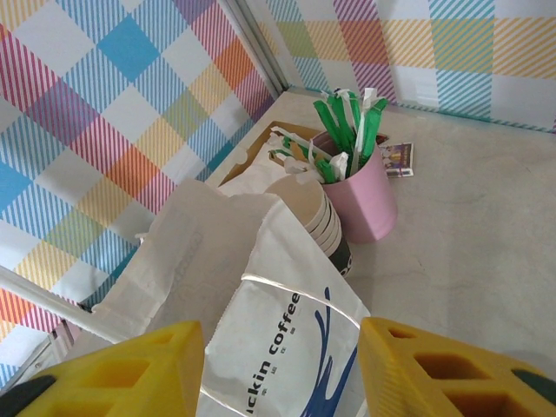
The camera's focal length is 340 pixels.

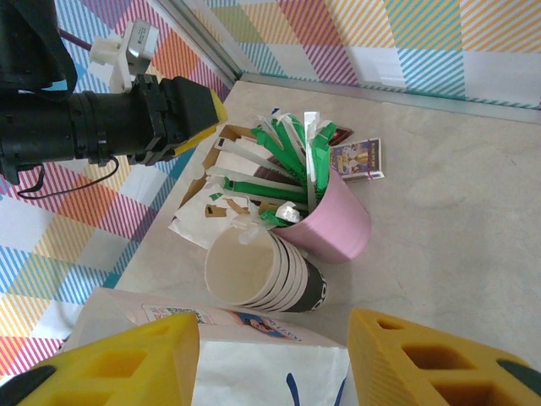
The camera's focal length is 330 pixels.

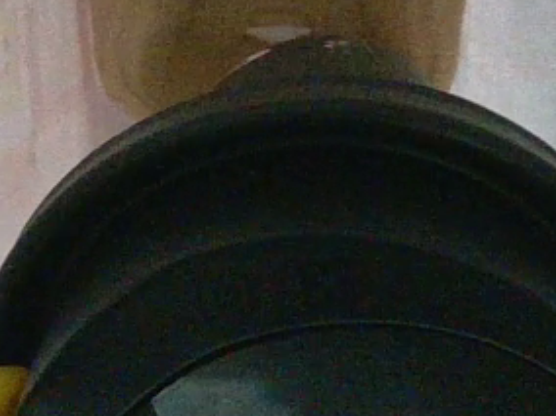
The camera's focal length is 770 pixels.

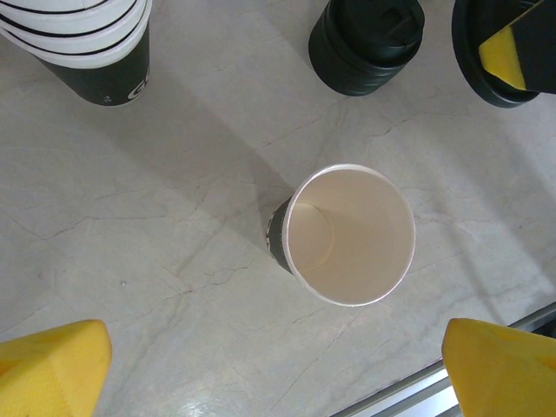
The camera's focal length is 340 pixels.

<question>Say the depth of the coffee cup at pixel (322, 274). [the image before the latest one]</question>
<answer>74mm.</answer>
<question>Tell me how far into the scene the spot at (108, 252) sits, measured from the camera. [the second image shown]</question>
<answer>746mm.</answer>
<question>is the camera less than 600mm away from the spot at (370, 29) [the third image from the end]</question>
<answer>Yes.</answer>
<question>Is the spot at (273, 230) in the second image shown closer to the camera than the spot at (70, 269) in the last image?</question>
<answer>No.</answer>
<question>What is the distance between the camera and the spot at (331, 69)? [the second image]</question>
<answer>593mm.</answer>
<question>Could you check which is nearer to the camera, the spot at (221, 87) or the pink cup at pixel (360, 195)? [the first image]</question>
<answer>The pink cup at pixel (360, 195).</answer>
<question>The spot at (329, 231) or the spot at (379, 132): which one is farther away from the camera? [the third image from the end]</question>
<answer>The spot at (379, 132).</answer>
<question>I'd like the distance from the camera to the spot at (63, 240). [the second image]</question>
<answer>666mm.</answer>
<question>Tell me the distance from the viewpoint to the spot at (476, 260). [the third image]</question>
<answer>75mm.</answer>
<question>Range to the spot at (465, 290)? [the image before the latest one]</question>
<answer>74mm.</answer>
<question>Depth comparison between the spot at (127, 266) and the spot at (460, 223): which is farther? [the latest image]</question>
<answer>The spot at (460, 223).</answer>
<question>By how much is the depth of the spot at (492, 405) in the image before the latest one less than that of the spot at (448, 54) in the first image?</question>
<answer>450mm.</answer>
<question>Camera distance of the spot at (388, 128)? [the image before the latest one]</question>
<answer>82mm.</answer>
